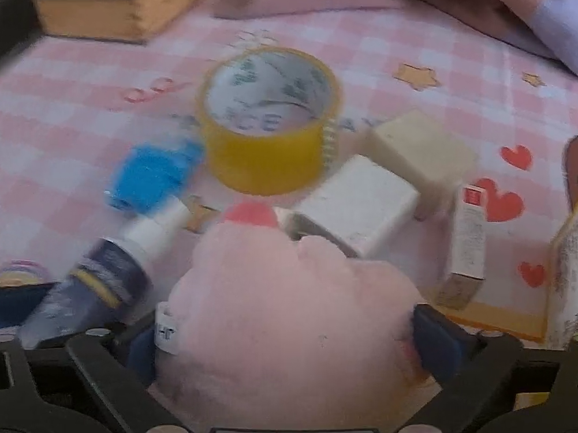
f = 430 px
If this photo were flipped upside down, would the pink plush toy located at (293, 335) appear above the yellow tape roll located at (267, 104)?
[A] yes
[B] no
A
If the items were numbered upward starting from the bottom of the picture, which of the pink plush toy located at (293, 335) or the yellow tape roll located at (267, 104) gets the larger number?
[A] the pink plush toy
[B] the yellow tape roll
B
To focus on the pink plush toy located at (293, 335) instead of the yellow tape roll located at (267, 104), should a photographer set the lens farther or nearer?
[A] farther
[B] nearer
B
